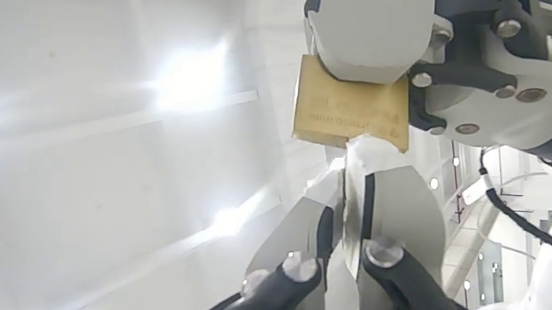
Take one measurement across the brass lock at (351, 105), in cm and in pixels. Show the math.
True span ≈ 4.6 cm
Edge pixels: (296, 96), (408, 115)
Span in pixels = √((408 − 296)² + (115 − 96)²) = 114 px
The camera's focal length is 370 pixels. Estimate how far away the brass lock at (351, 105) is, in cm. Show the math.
Depth = focal length × true span ÷ span in pixels = 370 × 4.6 ÷ 114 = 14.9 cm
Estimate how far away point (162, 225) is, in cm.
316.4
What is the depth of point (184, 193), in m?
3.29
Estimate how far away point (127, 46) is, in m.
2.93
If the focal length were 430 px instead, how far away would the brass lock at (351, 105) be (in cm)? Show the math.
Depth = focal length × true span ÷ span in pixels = 430 × 4.6 ÷ 114 = 17.4 cm
